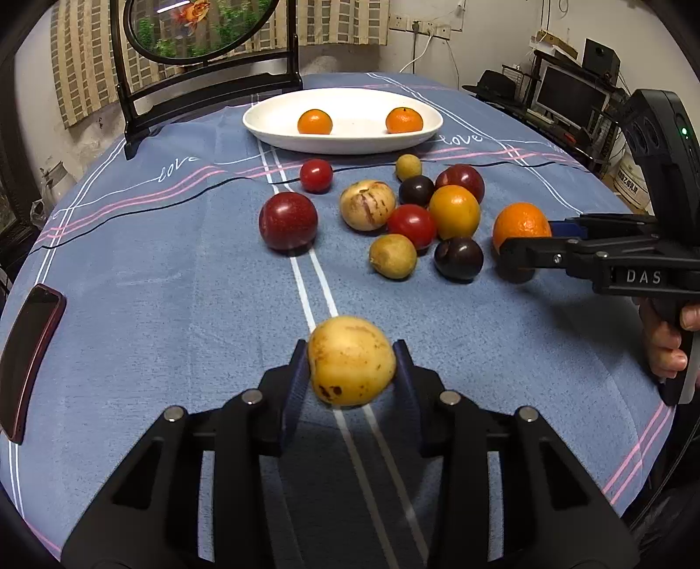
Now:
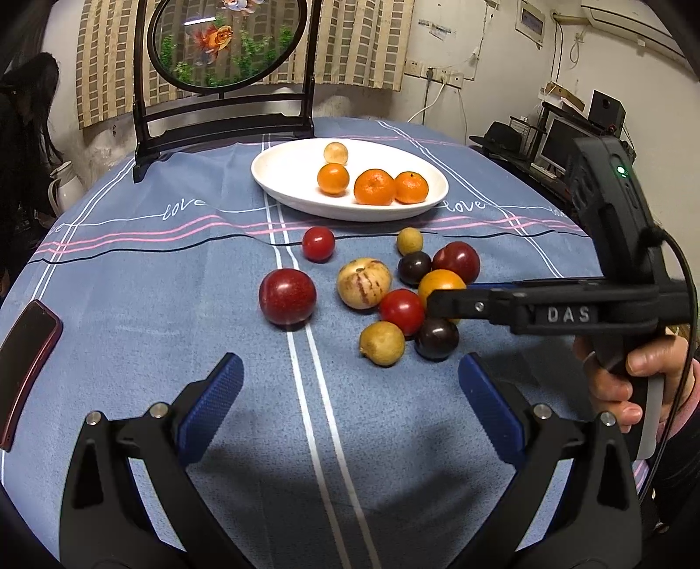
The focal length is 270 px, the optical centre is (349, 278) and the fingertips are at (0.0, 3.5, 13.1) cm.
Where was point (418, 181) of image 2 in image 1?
[412, 115]
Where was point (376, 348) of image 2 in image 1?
[388, 255]
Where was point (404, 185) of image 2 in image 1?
[398, 119]
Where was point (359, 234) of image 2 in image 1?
[357, 166]
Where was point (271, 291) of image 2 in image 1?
[271, 215]
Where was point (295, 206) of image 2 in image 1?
[291, 146]
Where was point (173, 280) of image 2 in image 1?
[173, 230]
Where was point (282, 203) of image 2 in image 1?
[277, 147]
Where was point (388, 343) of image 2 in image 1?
[402, 250]
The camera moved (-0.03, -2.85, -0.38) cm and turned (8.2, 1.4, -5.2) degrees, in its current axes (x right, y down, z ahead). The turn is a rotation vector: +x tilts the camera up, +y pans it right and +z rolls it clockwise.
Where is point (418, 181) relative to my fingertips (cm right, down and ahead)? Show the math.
In image 1: (412, 115)
Lens distortion: too large to triangulate
Estimated depth ≈ 29.4 cm
Right of the camera ≈ 8.1 cm
Down from the camera ≈ -11.3 cm
Offset = (right, down, depth) − fingertips = (8.1, -11.3, 29.4) − (0.0, 3.5, 13.1) = (8.1, -14.8, 16.3) cm
Would closing now pinch that exact spot? no
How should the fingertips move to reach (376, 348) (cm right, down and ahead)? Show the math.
In image 1: (388, 255)
Lens distortion: small
With the camera's turn undone = (388, 255) rotated by (-8.2, -1.4, 5.2) degrees = (381, 297)
Disparity in y = 297 − 348 = -51 px
Pixels from centre = 297 − 278 = 19 px
Depth = (focal length × move down − pixels from centre × move ahead) / disparity = (270 × (-2.85) − 19 × (-0.38)) / (-51) = (-769.5 − (-7.22)) / (-51) = -762.28 / (-51) = 14.9 cm
Right of the camera = (x − centre x) × depth / focal length = (376 − 349) × 14.9 / 270 = 1.5 cm
Down from the camera = (y − centre y) × depth / focal length = (348 − 278) × 14.9 / 270 = 3.9 cm
Offset = (right, down, depth) − fingertips = (1.5, 3.9, 14.9) − (0.0, 3.5, 13.1) = (1.5, 0.4, 1.8) cm
Would closing now pinch that exact spot? no
